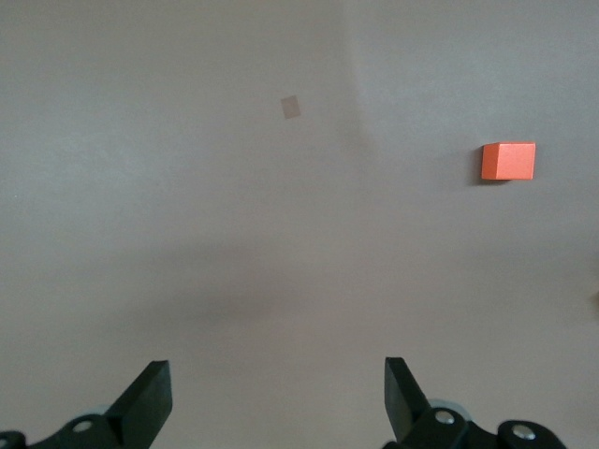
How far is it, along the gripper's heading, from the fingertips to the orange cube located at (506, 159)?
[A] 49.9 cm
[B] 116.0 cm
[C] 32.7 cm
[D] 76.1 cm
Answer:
[C]
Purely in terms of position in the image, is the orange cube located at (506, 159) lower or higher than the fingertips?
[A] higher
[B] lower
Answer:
[A]
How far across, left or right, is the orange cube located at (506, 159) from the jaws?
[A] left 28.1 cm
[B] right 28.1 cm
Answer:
[B]
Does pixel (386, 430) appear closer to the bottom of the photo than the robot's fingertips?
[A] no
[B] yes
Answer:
[B]
